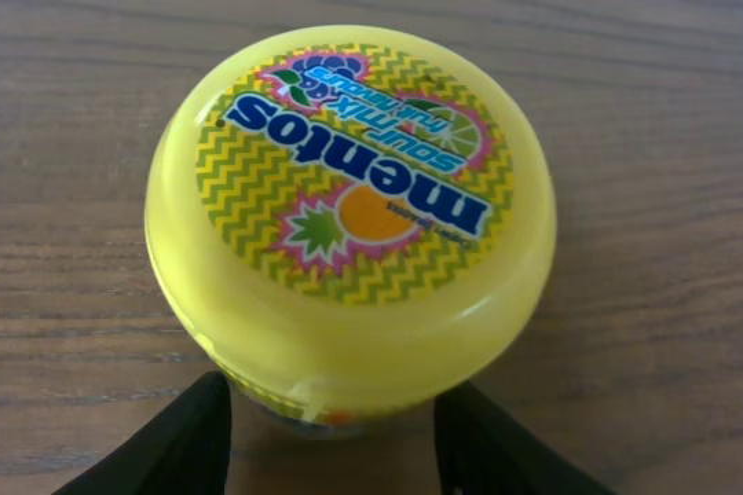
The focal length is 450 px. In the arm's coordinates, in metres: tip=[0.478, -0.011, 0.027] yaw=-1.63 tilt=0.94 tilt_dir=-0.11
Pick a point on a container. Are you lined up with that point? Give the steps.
Container: pixel (317, 220)
Going straight down, the gripper lands at: (331, 409)
Offset right in the image ≈ -0.004 m
Offset up in the image ≈ 0.021 m
Image right, in the arm's axes = (cos(yaw), sin(yaw)) = (cos(-1.63), sin(-1.63)) = (-0.059, -0.998)
Image up, in the arm's axes = (-sin(yaw), cos(yaw)) = (0.998, -0.059)
Move = offset right × image right + offset up × image up = -0.004 × (-0.059, -0.998) + 0.021 × (0.998, -0.059) = (0.021, 0.003) m
Target = tip + move = (0.478, -0.011) + (0.021, 0.003) = (0.499, -0.008) m
Length of the move = √(0.021² + 0.003²) = 0.021 m
Lined up (within 0.02 m)? 0.021 ≥ 0.02, so no
